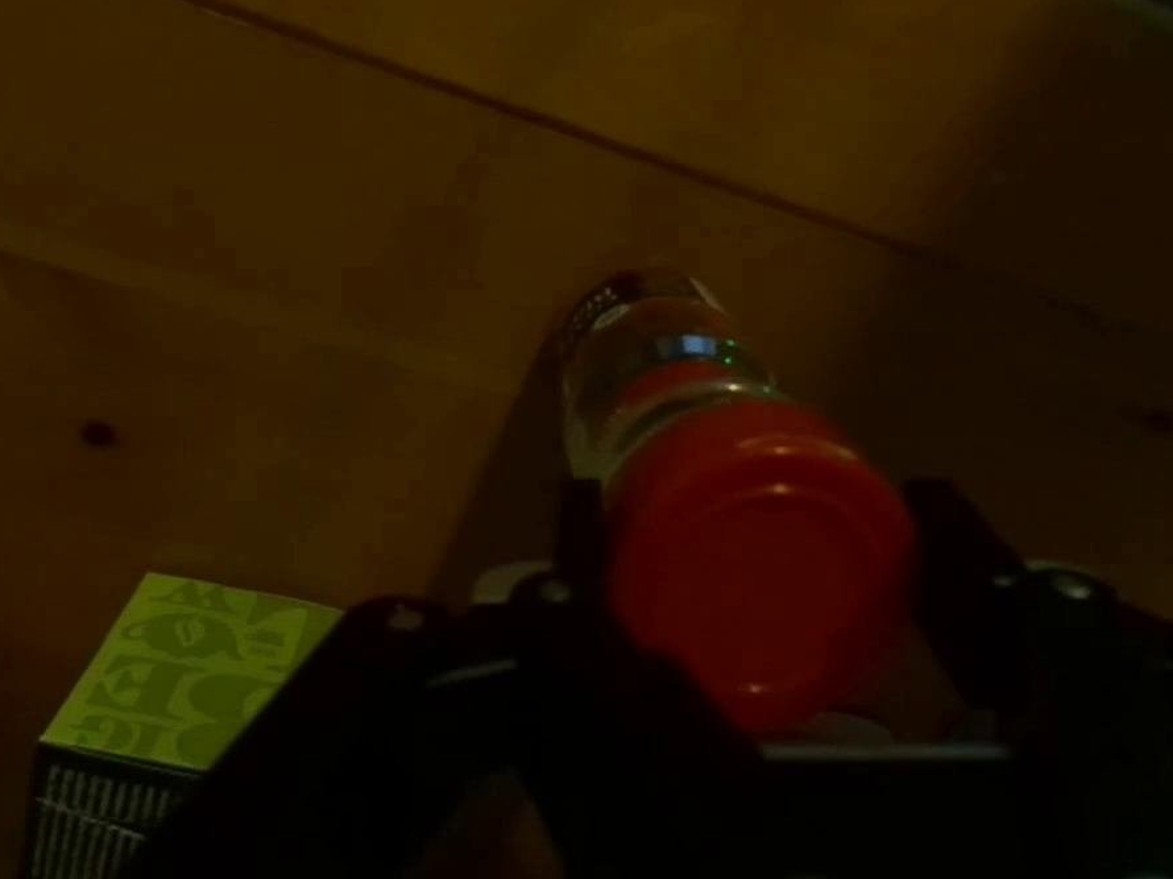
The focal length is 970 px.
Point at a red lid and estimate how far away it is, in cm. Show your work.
Pixel: (763, 529)
Endpoints: (647, 443), (871, 674)
Size in the image = sqrt((871 - 647)^2 + (674 - 443)^2) = 322 px
True size: about 5.3 cm
Distance from the camera = focal length * true size / size in the image = 970 * 5.3 / 322 = 16.0 cm
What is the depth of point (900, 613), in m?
0.16
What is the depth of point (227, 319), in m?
0.28
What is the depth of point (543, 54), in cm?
25.9
